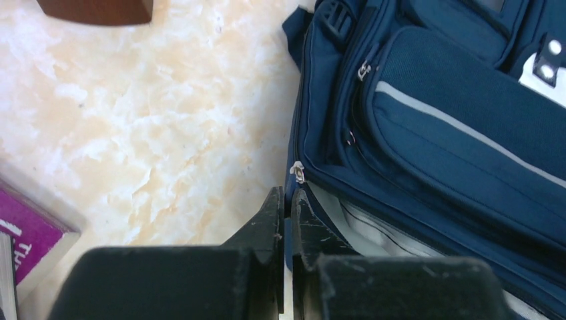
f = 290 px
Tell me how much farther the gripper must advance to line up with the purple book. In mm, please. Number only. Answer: 5
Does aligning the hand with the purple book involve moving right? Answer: No
